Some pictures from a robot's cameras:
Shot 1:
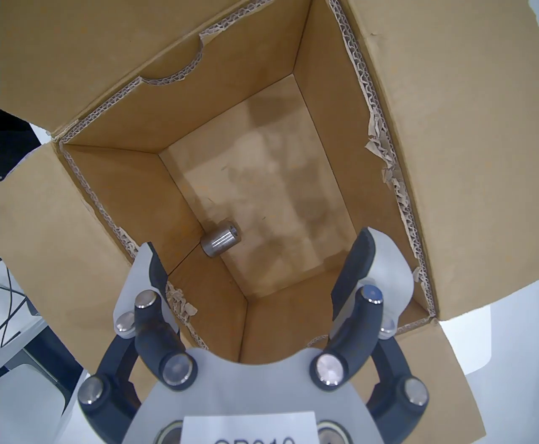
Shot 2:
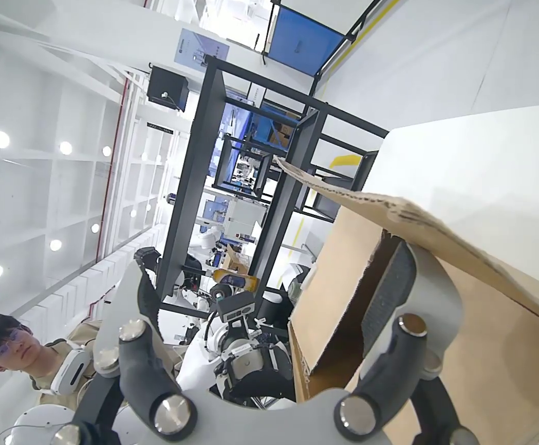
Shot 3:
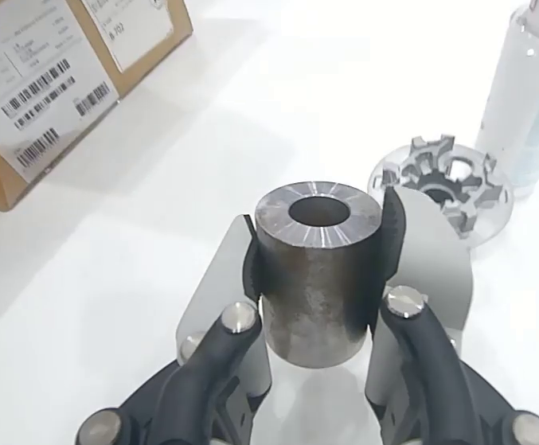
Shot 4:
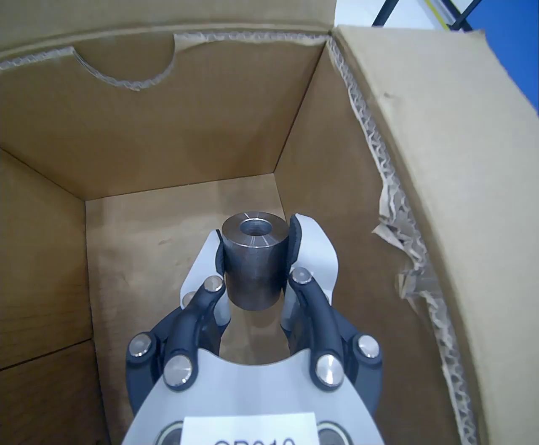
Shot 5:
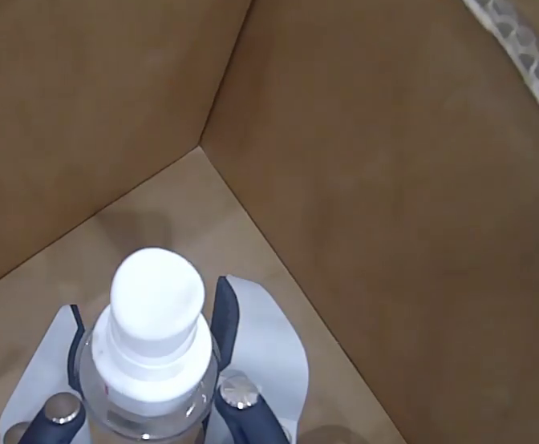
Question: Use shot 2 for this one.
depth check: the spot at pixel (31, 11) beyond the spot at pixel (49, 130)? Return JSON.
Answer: {"answer": false}

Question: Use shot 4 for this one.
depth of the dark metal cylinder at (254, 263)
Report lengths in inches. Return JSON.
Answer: {"answer_in": 4.0}

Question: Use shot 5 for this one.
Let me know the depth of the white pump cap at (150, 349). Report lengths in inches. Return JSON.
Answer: {"answer_in": 2.6}

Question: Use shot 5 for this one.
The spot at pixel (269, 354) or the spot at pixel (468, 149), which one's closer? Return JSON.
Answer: {"answer": "spot at pixel (269, 354)"}

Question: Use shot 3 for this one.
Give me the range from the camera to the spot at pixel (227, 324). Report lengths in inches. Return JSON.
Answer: {"answer_in": 3.4}

